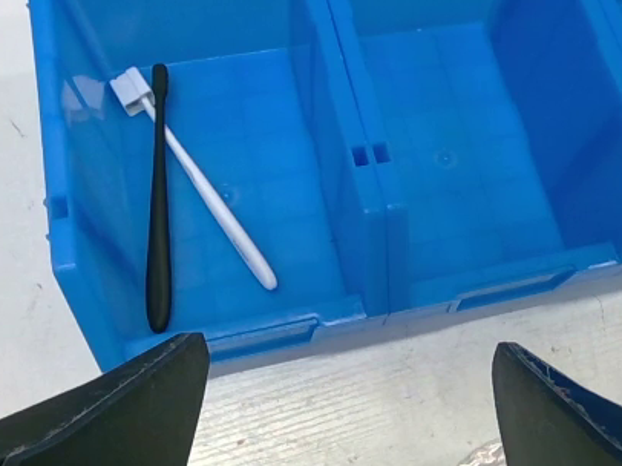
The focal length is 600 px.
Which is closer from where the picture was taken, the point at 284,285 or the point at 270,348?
the point at 270,348

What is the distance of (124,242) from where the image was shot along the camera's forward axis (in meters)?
0.37

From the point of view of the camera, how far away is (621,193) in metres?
0.32

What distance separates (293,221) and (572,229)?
0.596ft

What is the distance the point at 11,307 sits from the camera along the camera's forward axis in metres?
0.38

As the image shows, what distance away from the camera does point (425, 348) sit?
1.213 ft

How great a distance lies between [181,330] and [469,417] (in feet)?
0.60

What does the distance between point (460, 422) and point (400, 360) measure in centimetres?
5.2

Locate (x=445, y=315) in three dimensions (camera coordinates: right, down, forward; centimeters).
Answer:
(8.6, 5.2, 37.8)

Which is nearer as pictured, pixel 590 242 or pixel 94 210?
pixel 94 210

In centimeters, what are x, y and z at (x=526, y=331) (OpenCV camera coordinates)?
(13.9, 6.3, 37.4)

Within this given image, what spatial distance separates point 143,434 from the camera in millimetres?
110

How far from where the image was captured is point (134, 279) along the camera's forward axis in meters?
0.37

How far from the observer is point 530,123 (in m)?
0.42

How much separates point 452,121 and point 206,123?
0.566 feet

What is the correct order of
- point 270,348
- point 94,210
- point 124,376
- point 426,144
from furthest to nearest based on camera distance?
point 426,144
point 270,348
point 94,210
point 124,376

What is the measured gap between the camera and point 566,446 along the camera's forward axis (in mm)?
88

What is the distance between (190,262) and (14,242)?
112 mm

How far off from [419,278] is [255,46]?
20.4 cm

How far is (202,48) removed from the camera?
1.436 ft

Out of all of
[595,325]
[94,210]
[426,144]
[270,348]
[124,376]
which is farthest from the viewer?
[426,144]

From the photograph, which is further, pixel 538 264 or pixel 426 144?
pixel 426 144

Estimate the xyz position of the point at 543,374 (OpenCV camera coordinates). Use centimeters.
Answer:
(4.5, 2.7, 11.0)
